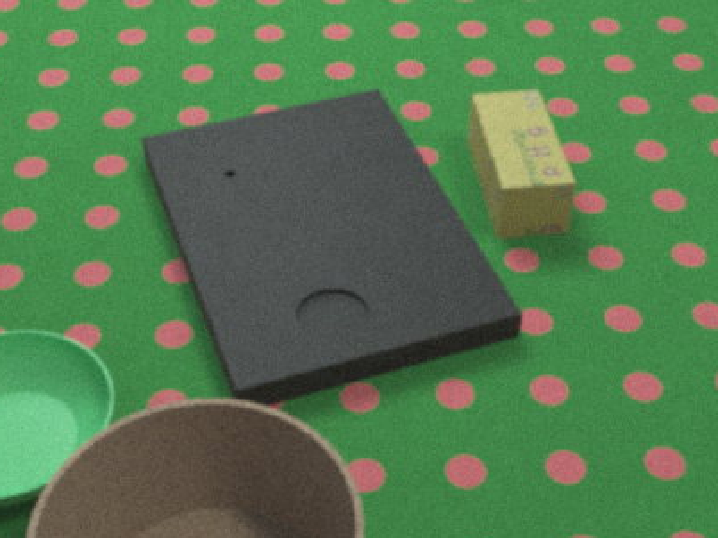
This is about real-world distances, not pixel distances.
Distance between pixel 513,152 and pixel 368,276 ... 11.6 centimeters
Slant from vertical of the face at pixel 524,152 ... 90 deg
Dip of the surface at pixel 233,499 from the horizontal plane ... 78 deg
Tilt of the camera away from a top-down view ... 46 deg
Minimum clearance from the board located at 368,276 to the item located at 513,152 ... 2.1 centimeters
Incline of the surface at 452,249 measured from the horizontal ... 0 deg
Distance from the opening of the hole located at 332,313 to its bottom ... 0.3 centimeters
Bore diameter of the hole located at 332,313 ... 3.7 centimeters
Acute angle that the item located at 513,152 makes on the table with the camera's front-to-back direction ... 7 deg
